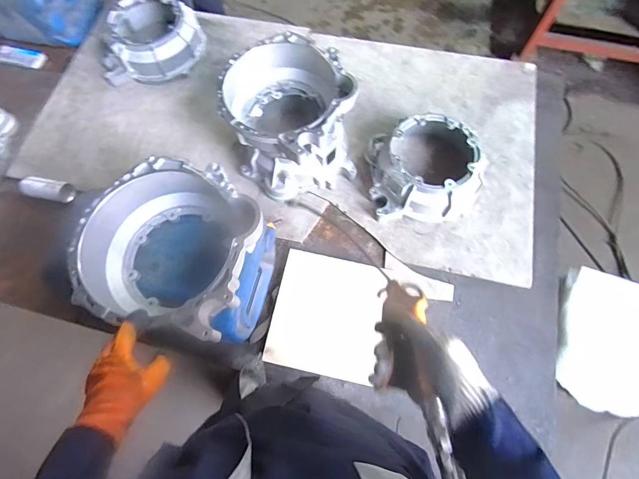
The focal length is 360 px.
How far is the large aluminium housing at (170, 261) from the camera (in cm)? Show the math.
Edges: (67, 251), (275, 251)
Actual span ≈ 40.4 cm
Span in pixels = 275 - 67 = 208 px
Distance from the camera = focal length × actual span / span in pixels = 360 × 40.4 / 208 = 69.9 cm
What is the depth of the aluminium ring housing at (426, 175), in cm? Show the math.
Edges: (367, 161), (488, 161)
Actual span ≈ 33.8 cm
Span in pixels = 488 - 367 = 121 px
Distance from the camera = focal length × actual span / span in pixels = 360 × 33.8 / 121 = 100.6 cm
